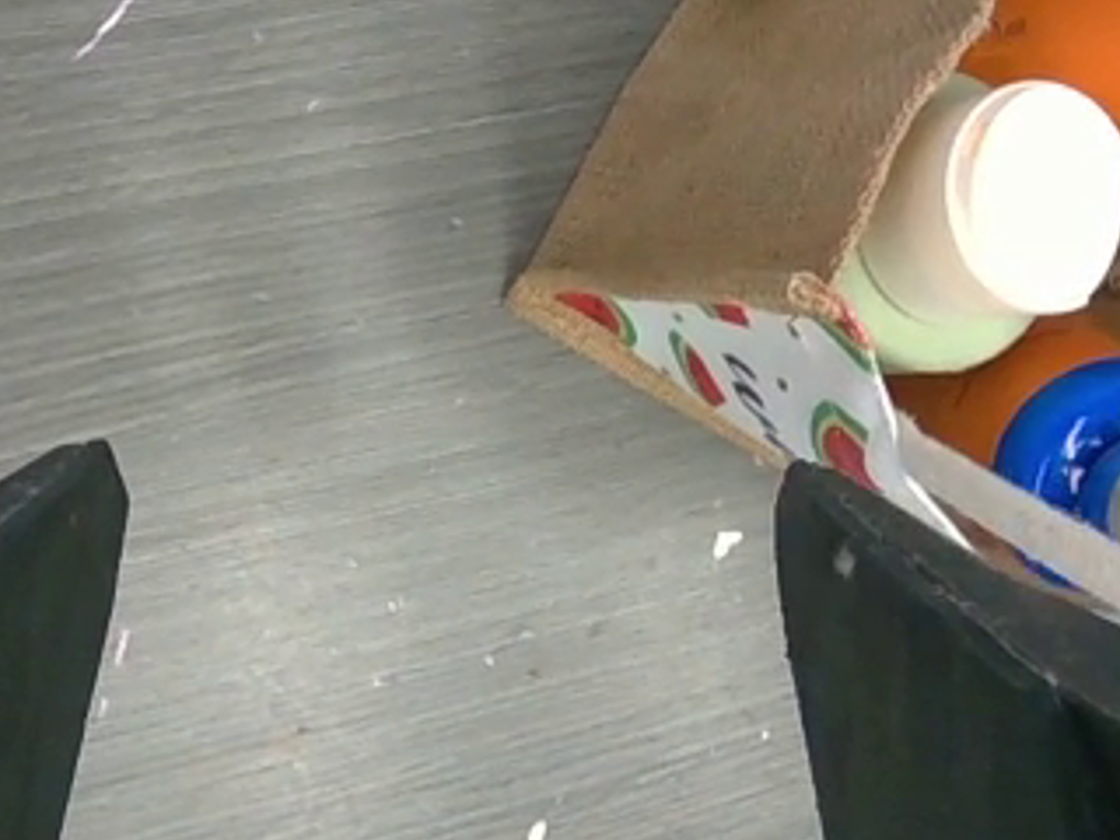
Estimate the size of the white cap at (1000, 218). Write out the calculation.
Actual size ~ 5.0 cm
Edges: (963, 312), (1054, 84)
Apparent size = sqrt((1054 - 963)**2 + (312 - 84)**2) = 245 px
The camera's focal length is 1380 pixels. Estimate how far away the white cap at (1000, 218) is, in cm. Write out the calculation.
Distance from the camera = focal length * actual size / apparent size = 1380 * 5.0 / 245 = 28.2 cm
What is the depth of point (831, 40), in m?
0.33
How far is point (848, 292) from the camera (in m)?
0.28
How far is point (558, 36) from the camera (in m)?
0.41
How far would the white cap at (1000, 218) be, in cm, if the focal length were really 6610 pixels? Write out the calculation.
Distance from the camera = focal length * actual size / apparent size = 6610 * 5.0 / 245 = 134.9 cm
